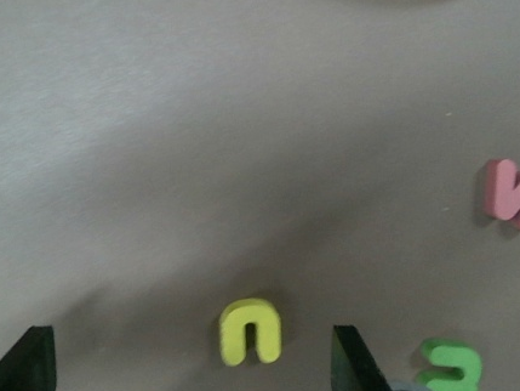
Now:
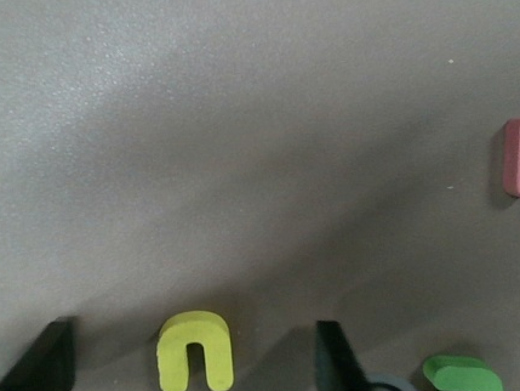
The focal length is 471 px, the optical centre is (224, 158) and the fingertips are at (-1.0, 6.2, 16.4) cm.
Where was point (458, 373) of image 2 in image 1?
[448, 351]
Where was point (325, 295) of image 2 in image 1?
[350, 288]
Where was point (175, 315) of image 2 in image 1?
[236, 300]
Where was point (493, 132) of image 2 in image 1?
[478, 169]
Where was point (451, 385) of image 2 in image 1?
[443, 361]
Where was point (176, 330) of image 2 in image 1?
[237, 313]
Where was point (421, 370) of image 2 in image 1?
[420, 350]
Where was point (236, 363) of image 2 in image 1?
[284, 339]
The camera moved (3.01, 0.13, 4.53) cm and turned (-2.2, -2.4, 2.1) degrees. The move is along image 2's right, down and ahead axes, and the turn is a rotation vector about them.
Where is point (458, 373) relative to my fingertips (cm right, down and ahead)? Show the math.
In image 1: (448, 351)
Lens distortion: small
Without the rotation = (448, 351) rotated by (2.2, 2.4, -2.1) degrees = (476, 325)
Disparity in y = 325 - 373 = -48 px
Pixels from centre = 325 - 158 = 167 px
Depth = (focal length * move down - pixels from centre * move ahead) / disparity = (471 * 0.13 - 167 * 4.53) / (-48) = (61.23 - 756.51) / (-48) = -695.28 / (-48) = 14.5 cm
Right of the camera = (x - centre x) * depth / focal length = (458 - 224) * 14.5 / 471 = 7.2 cm
Down from the camera = (y - centre y) * depth / focal length = (373 - 158) * 14.5 / 471 = 6.6 cm
From the fingertips = (right, down, depth) - fingertips = (7.2, 6.6, 14.5) - (-1.0, 6.2, 16.4) = (8.2, 0.4, -1.9) cm
Would the fingertips close on that exact spot? no
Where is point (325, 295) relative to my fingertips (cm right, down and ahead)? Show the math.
In image 1: (350, 288)
Lens distortion: small
Without the rotation = (350, 288) rotated by (2.2, 2.4, -2.1) degrees = (374, 265)
Disparity in x = 374 - 325 = 49 px
Pixels from centre = 374 - 224 = 150 px
Depth = (focal length * move right - pixels from centre * move ahead) / disparity = (471 * 3.01 - 150 * 4.53) / 49 = (1417.71 - 679.5) / 49 = 738.21 / 49 = 15.1 cm
Right of the camera = (x - centre x) * depth / focal length = (325 - 224) * 15.1 / 471 = 3.2 cm
Down from the camera = (y - centre y) * depth / focal length = (295 - 158) * 15.1 / 471 = 4.4 cm
From the fingertips = (right, down, depth) - fingertips = (3.2, 4.4, 15.1) - (-1.0, 6.2, 16.4) = (4.2, -1.8, -1.3) cm
Would the fingertips close on that exact spot? no
